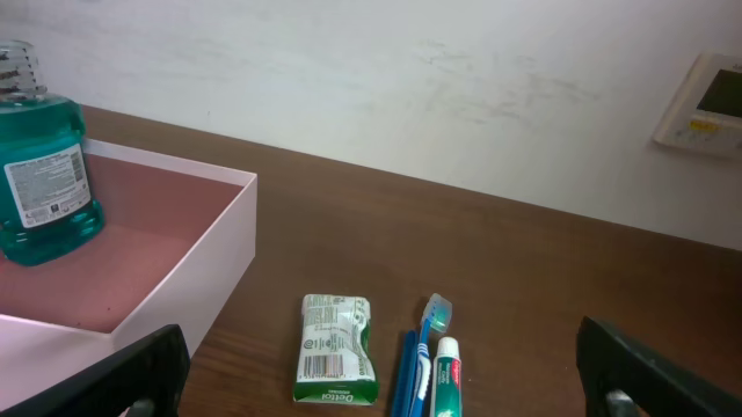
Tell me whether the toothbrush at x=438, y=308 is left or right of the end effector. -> right
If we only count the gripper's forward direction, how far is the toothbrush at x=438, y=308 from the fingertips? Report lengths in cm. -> 20
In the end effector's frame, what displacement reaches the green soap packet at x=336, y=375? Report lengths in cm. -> left by 2 / down by 13 / forward by 10
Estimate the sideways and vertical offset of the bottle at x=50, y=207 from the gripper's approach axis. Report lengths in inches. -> left by 10 / down by 2
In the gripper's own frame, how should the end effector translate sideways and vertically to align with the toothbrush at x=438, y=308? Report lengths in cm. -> right by 6 / down by 16
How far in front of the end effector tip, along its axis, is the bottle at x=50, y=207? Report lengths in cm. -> 21
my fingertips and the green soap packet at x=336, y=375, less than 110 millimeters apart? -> nope
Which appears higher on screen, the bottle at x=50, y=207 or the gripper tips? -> the bottle at x=50, y=207
